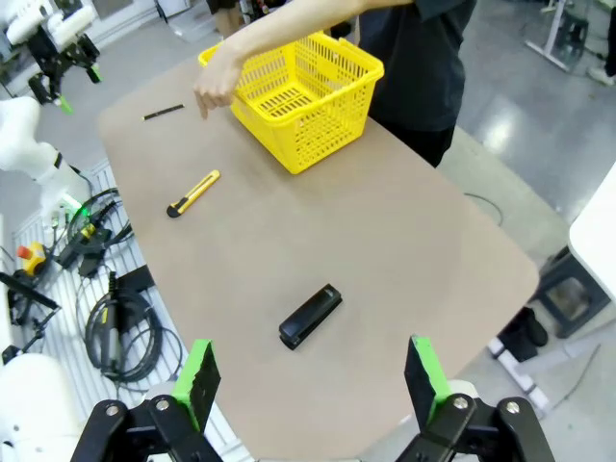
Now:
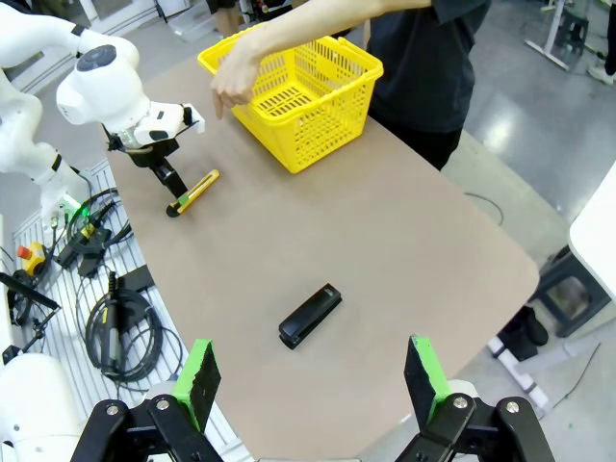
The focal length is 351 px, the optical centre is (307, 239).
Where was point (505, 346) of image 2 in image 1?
[505, 347]
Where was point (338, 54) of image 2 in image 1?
[338, 55]
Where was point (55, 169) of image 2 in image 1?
[56, 168]
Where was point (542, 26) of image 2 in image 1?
[542, 27]
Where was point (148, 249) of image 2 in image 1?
[148, 249]
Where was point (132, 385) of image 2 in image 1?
[132, 385]
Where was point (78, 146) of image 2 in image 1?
[79, 146]
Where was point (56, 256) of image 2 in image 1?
[56, 256]
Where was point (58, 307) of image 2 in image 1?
[58, 307]
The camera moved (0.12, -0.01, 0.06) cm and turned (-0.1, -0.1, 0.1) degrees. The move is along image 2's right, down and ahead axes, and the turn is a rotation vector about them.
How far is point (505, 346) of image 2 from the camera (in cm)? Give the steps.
Same point in image 1: (505, 347)
Lens distortion: too large to triangulate
Estimated depth ≈ 124.7 cm
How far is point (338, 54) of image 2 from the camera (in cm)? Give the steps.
Same point in image 1: (338, 55)
Lens distortion: too large to triangulate
Estimated depth ≈ 66.5 cm
